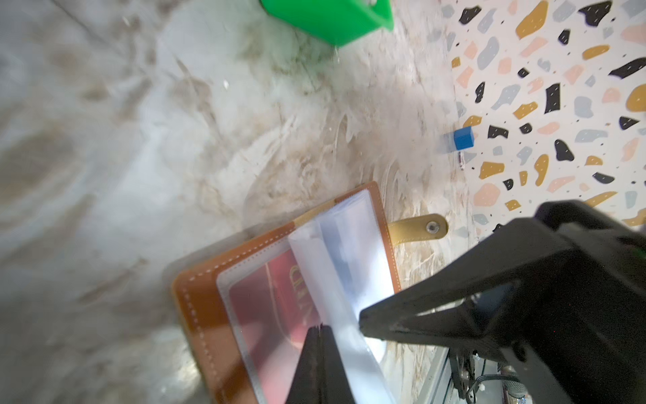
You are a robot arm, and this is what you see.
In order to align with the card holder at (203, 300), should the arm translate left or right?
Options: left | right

left

